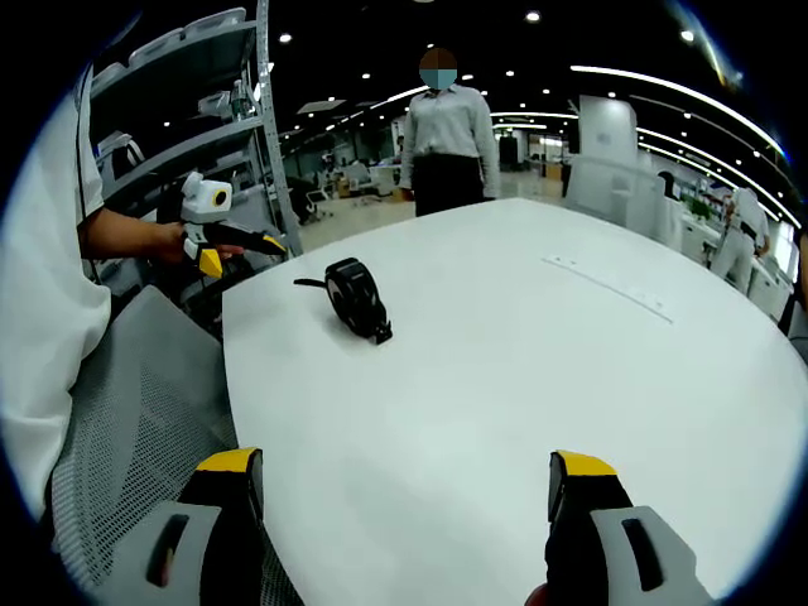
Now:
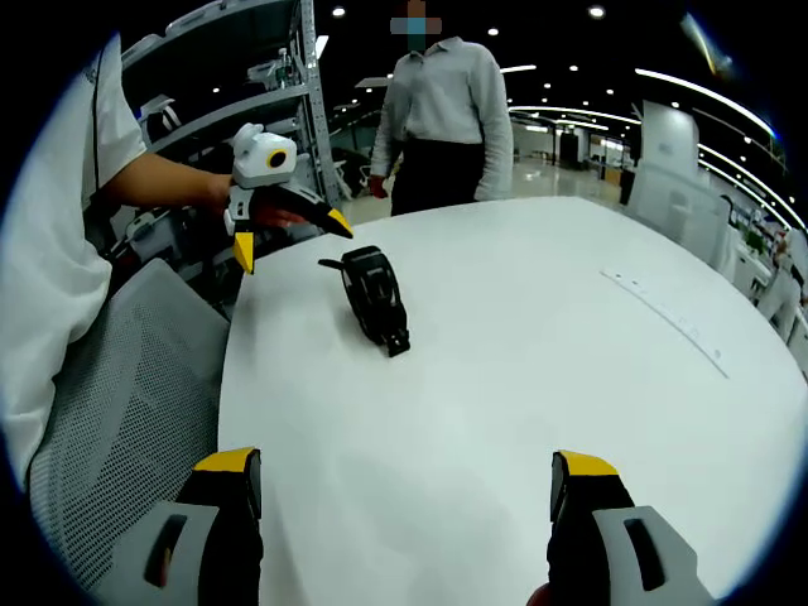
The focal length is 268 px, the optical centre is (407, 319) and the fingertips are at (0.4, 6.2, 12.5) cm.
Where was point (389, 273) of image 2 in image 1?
[369, 277]
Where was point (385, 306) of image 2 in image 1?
[367, 305]
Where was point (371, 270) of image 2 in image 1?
[355, 276]
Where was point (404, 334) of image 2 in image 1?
[386, 324]
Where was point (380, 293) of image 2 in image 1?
[365, 293]
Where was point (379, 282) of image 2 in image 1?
[362, 284]
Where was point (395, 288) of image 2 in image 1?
[375, 289]
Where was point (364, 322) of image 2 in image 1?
[351, 320]
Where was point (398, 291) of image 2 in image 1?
[377, 291]
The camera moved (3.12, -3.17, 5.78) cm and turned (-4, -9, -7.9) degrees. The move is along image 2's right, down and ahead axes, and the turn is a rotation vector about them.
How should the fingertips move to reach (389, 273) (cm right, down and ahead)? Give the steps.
Match in image 1: (369, 277)
Lens distortion: small
Corrected for the turn = (369, 277) rotated by (4, 9, 7.9) degrees = (418, 256)
Shift in x = 418 - 389 = 29 px
Pixels from centre = 418 - 407 = 11 px
Depth = (focal length · move right - pixels from centre · move ahead) / shift = (268 · 3.12 - 11 · 5.78) / 29 = (836.16 - 63.58) / 29 = 772.58 / 29 = 26.6 cm
Right of the camera = (x - centre x) · depth / focal length = (389 - 407) · 26.6 / 268 = -1.8 cm
Down from the camera = (y - centre y) · depth / focal length = (273 - 319) · 26.6 / 268 = -4.6 cm
Offset = (right, down, depth) - fingertips = (-1.8, -4.6, 26.6) - (0.4, 6.2, 12.5) = (-2.2, -10.8, 14.1) cm
Would the fingertips close on that exact spot? no
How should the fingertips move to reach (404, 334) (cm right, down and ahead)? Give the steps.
Match in image 1: (386, 324)
Lens distortion: small
Corrected for the turn = (386, 324) rotated by (4, 9, 7.9) degrees = (429, 305)
Shift in y = 305 - 334 = -29 px
Pixels from centre = 305 - 319 = -14 px
Depth = (focal length · move down - pixels from centre · move ahead) / shift = (268 · (-3.17) - (-14) · 5.78) / (-29) = (-849.56 - (-80.92)) / (-29) = -768.64 / (-29) = 26.5 cm
Right of the camera = (x - centre x) · depth / focal length = (404 - 407) · 26.5 / 268 = -0.3 cm
Down from the camera = (y - centre y) · depth / focal length = (334 - 319) · 26.5 / 268 = 1.5 cm
Offset = (right, down, depth) - fingertips = (-0.3, 1.5, 26.5) - (0.4, 6.2, 12.5) = (-0.7, -4.7, 14.0) cm
Would the fingertips close on that exact spot? no
